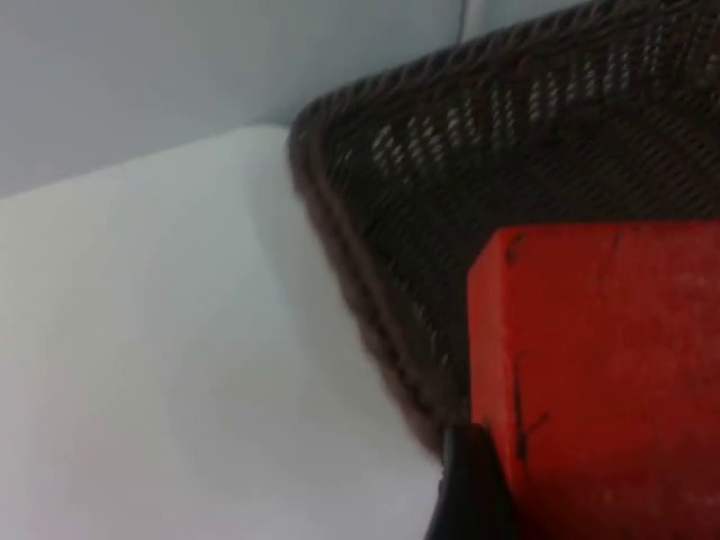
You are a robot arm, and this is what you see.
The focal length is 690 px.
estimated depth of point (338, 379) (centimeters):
33.5
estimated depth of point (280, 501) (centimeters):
30.9
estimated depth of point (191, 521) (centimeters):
30.5
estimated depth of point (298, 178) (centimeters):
30.6
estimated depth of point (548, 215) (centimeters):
35.9
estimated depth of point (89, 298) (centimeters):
35.8
